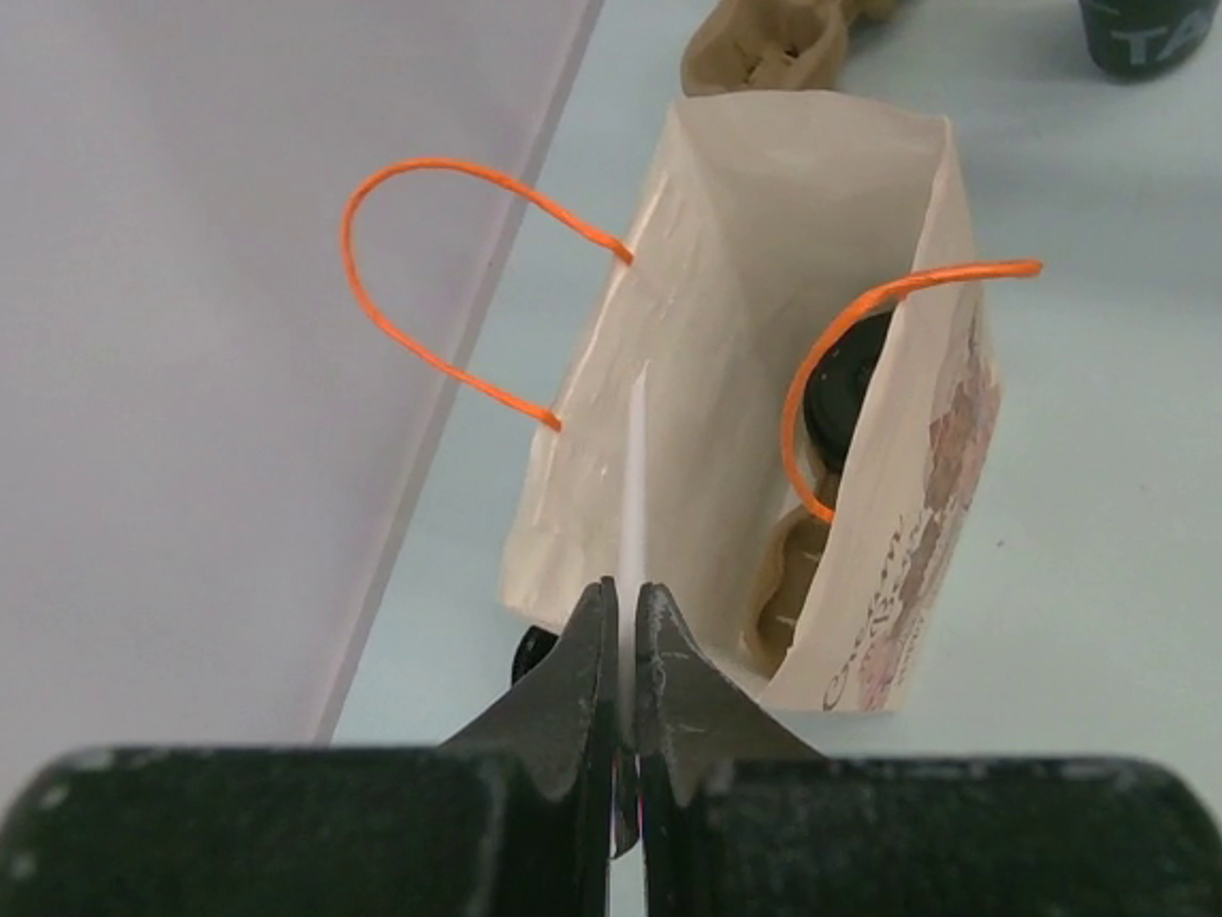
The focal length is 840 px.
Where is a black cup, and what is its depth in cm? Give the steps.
Pixel: (1148, 26)
Opposite edges: (1086, 34), (1208, 34)
Apparent size = 1208 - 1086 = 122 px
Physical size: about 6.6 cm
Distance from the camera = focal length * physical size / apparent size = 840 * 6.6 / 122 = 45.4 cm
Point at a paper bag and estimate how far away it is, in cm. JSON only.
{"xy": [760, 306], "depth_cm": 43.8}
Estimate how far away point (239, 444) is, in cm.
60.0
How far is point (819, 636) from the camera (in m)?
0.29
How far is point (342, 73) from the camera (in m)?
0.59
